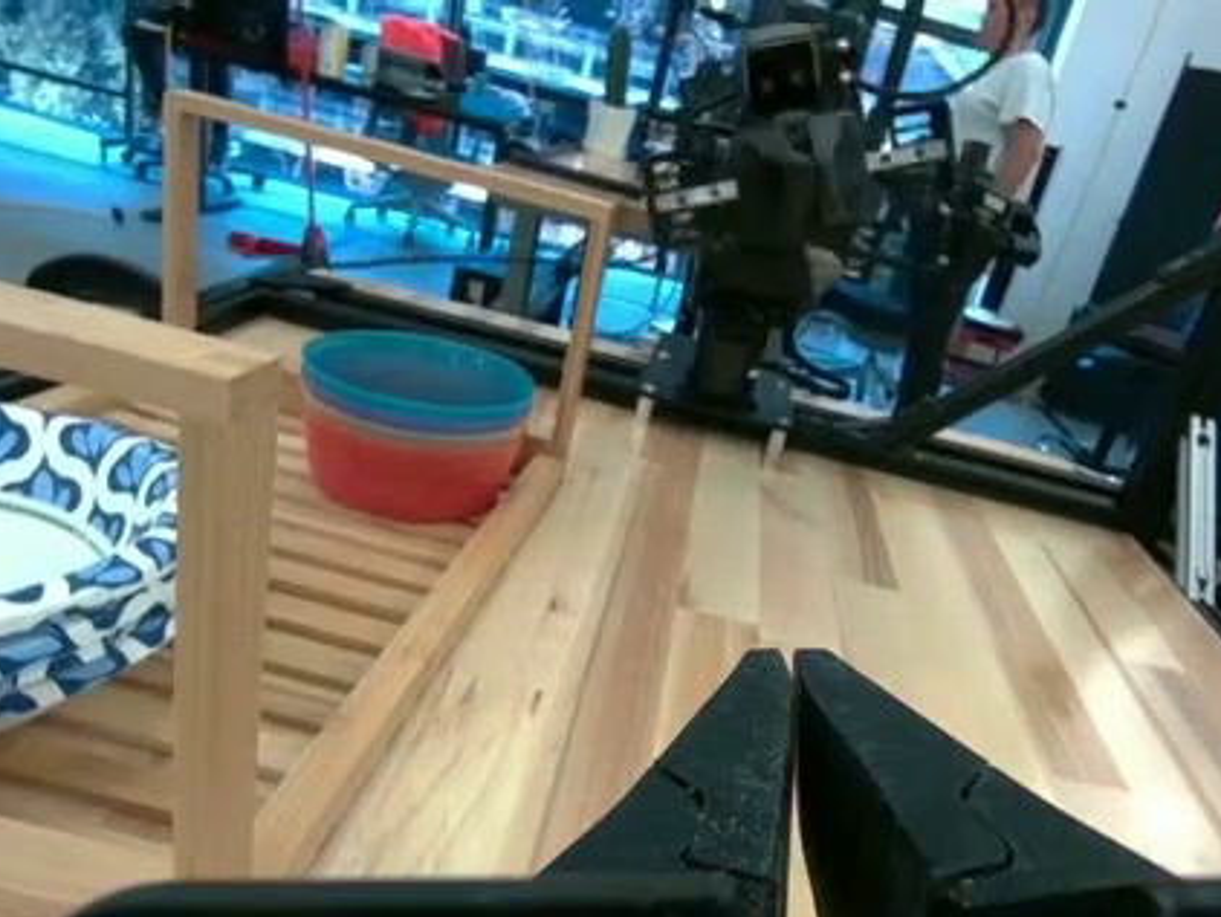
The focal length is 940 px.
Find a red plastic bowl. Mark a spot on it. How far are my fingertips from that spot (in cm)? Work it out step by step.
Where the fingertips would meet: at (790, 695), depth ~ 11.0 cm
Red plastic bowl: at (426, 481), depth ~ 48.0 cm
Ahead = object depth - fingertip depth = 48.0 - 11.0 = 37.0 cm
Right of the fingertips ~ -15.2 cm
Down from the fingertips ~ -4.5 cm
Straight-line distance = sqrt(ahead**2 + right**2 + down**2) = sqrt(37.0**2 + (-15.2)**2 + (-4.5)**2) = 40.3 cm
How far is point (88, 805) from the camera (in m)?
0.283
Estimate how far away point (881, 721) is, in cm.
8.4
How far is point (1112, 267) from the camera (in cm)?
527.6
